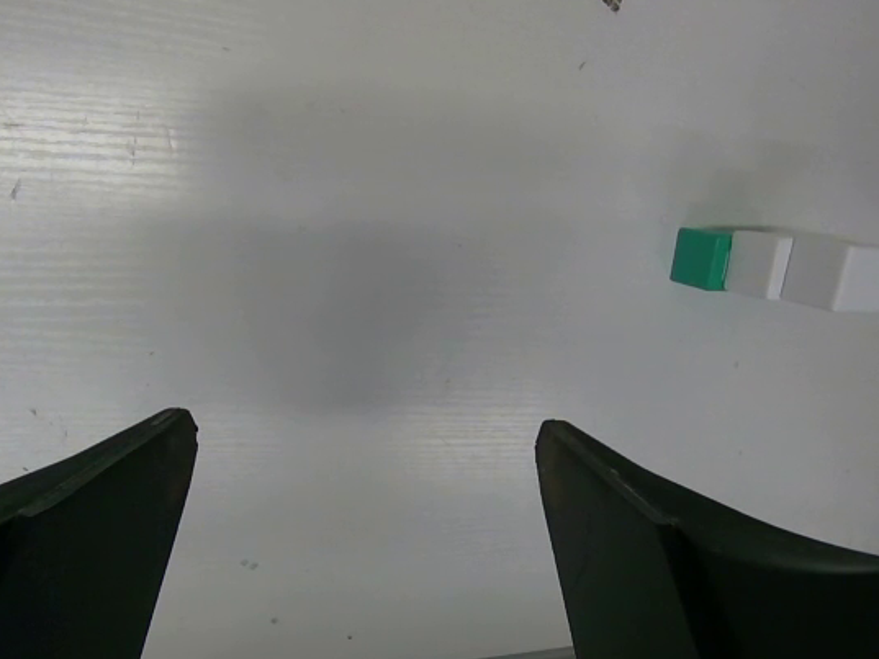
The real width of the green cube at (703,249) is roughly 2.8cm.
